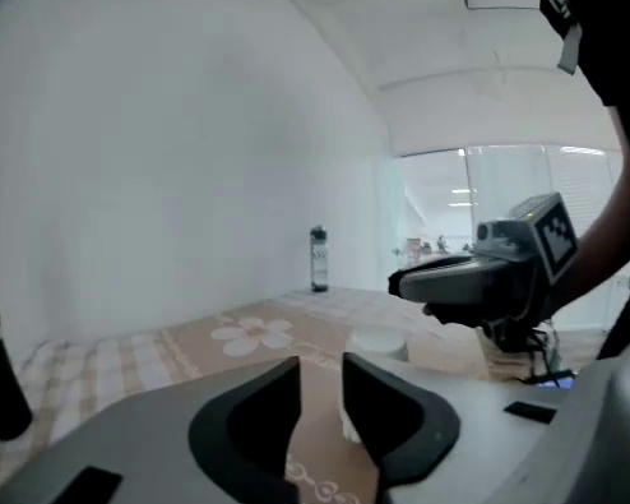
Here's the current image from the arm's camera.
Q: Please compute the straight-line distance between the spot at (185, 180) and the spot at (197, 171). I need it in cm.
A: 4.2
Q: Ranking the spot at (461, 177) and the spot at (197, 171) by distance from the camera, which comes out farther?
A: spot at (461, 177)
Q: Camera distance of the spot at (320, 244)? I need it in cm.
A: 74.7
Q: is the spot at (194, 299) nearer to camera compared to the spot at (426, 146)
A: yes
